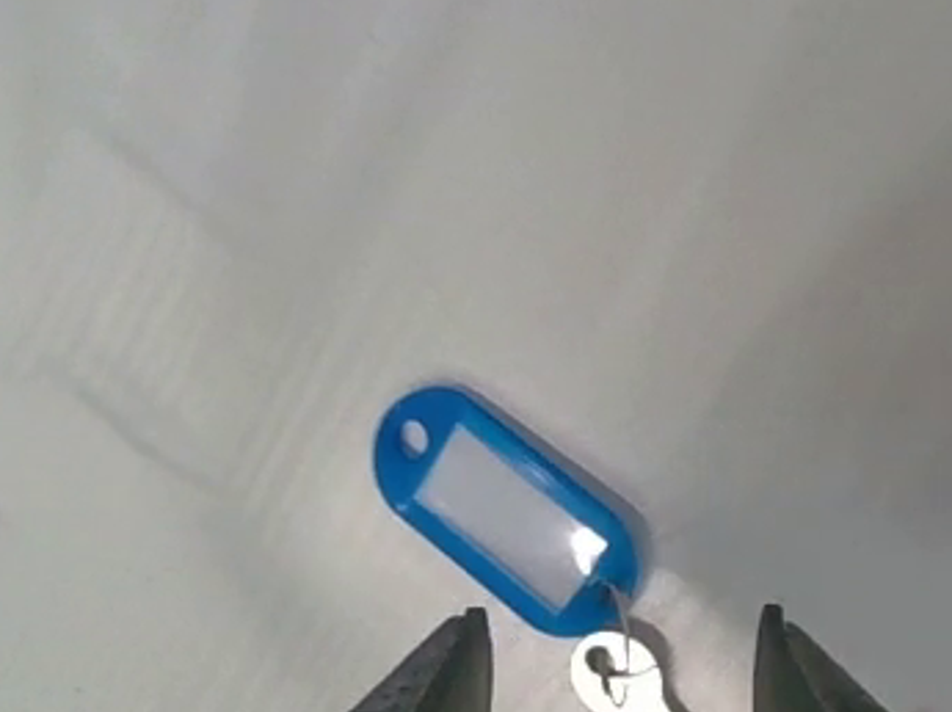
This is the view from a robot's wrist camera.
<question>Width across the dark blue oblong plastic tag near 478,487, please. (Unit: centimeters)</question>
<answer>2.3cm, roughly.</answer>
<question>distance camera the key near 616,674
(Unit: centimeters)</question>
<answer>Close to 18.3cm.</answer>
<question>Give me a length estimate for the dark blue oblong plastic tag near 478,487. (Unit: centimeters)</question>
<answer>I'd put the dark blue oblong plastic tag near 478,487 at 4.7cm.</answer>
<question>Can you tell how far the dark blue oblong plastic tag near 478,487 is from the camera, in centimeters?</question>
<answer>Depth: 18.6cm.</answer>
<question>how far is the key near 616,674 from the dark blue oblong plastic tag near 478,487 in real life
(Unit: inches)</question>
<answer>Around 1.4in.</answer>
